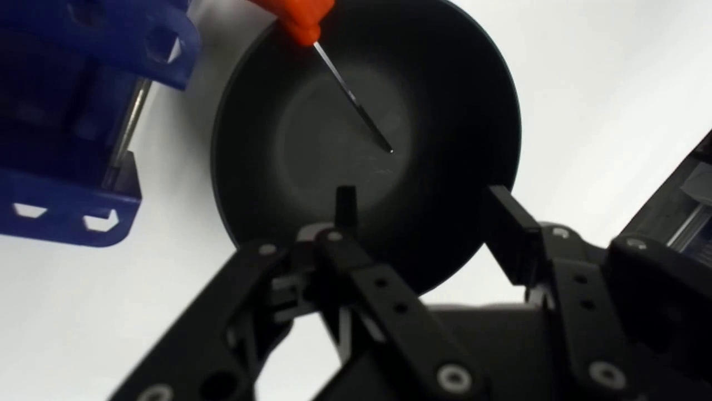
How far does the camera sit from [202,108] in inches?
8.66

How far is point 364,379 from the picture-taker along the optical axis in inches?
3.02

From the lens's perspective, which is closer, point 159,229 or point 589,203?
point 159,229

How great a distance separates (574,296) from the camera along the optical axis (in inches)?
3.44

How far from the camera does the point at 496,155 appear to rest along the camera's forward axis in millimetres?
252

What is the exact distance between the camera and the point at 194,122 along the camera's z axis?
22.2 centimetres

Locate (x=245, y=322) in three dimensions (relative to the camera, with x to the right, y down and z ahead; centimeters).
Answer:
(-2.6, 2.8, 9.5)

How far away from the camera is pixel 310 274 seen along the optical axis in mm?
116

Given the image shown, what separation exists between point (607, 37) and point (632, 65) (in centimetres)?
5.8

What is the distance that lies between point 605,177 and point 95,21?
479 millimetres

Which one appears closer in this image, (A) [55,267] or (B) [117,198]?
(B) [117,198]

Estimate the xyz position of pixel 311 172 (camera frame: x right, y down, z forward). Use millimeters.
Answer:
(-31, -19, 267)

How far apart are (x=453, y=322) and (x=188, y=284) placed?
22.1 cm

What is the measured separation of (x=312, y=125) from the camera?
254 mm

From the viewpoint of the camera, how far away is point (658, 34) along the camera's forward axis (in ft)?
1.23

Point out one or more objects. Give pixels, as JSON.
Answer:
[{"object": "orange-red handle", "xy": [304, 16]}]

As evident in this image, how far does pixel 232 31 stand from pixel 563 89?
0.28 metres

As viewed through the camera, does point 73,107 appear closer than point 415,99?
Yes
